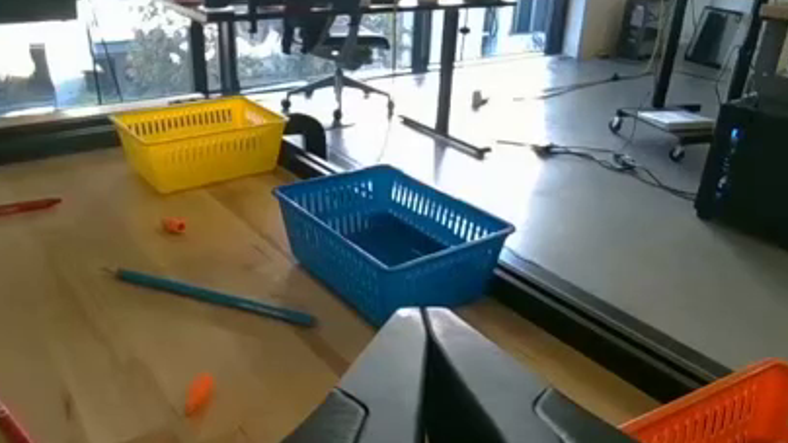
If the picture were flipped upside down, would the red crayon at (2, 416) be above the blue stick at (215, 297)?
Yes
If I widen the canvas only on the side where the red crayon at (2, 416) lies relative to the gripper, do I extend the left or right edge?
Left
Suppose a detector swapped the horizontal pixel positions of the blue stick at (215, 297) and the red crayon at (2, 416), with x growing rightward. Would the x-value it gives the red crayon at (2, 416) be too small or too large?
Too large
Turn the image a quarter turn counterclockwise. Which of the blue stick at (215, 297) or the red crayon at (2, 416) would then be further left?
The blue stick
